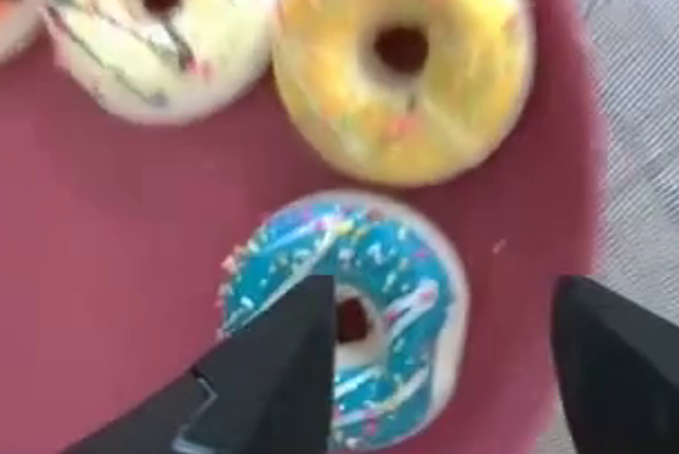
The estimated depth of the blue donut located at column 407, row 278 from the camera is 0.131 m.
